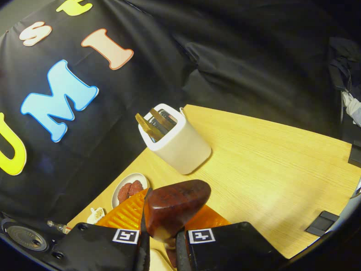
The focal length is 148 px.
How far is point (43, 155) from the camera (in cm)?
60.9
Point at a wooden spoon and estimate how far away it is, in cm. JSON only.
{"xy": [173, 207], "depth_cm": 6.3}
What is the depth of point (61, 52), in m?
0.56
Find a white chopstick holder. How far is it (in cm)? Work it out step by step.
Position in the image: (180, 143)
Opposite edges: (153, 152), (190, 123)
Size in the image = sqrt((190 - 153)**2 + (152 - 123)**2) = 47 px
Physical size ~ 11.3 cm
Distance = focal length * physical size / size in the image = 148 * 11.3 / 47 = 35.6 cm
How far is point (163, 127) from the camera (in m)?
0.37
